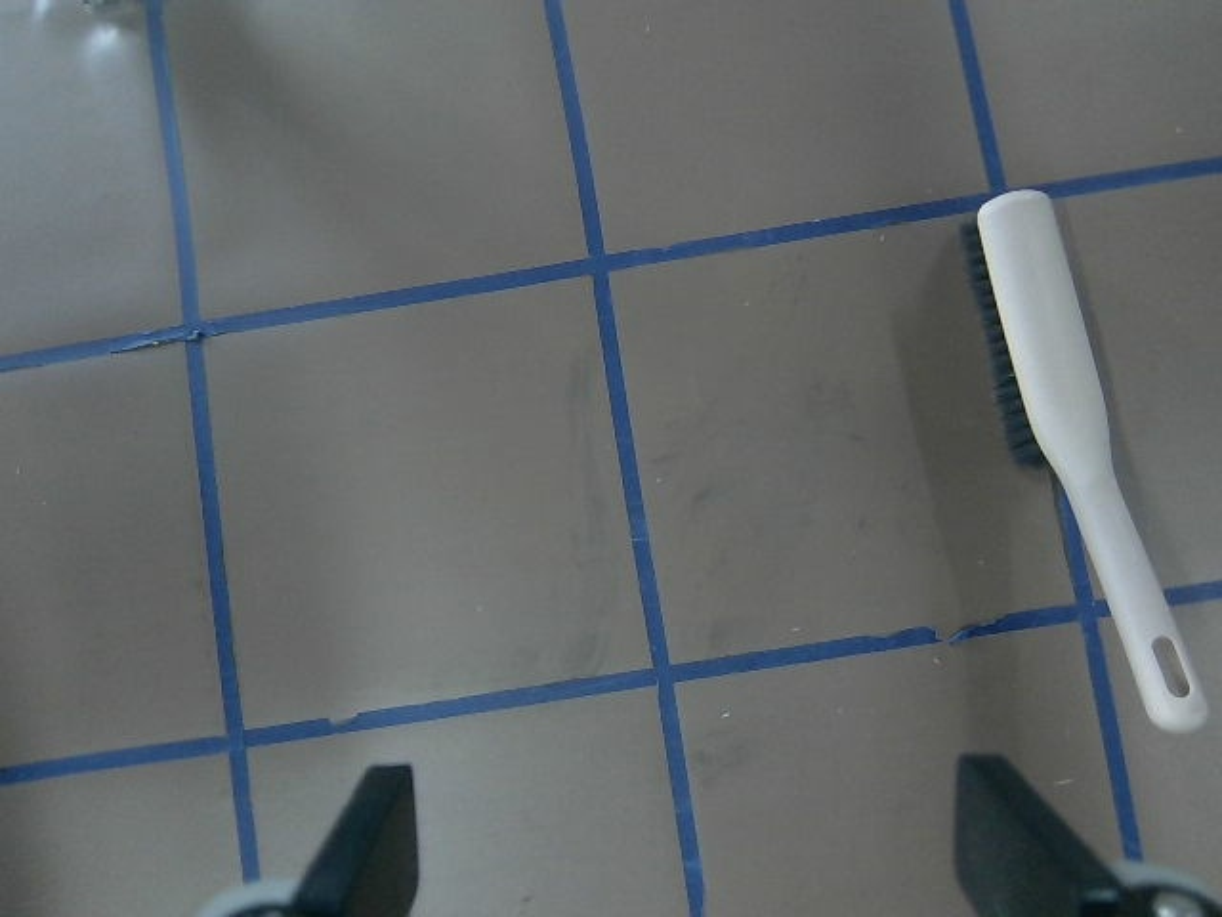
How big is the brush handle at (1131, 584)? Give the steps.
Actual size ≈ 12.4 cm
Edge pixels: (1094, 480), (1185, 731)
Apparent size = √((1185 - 1094)² + (731 - 480)²) = 267 px
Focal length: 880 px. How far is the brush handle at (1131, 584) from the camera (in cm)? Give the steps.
Depth = focal length × actual size / apparent size = 880 × 12.4 / 267 = 40.9 cm
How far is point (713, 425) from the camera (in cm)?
50.8
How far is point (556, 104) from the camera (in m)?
0.525
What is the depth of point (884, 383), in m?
0.506
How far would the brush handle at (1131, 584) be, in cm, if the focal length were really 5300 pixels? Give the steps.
Depth = focal length × actual size / apparent size = 5300 × 12.4 / 267 = 246.1 cm
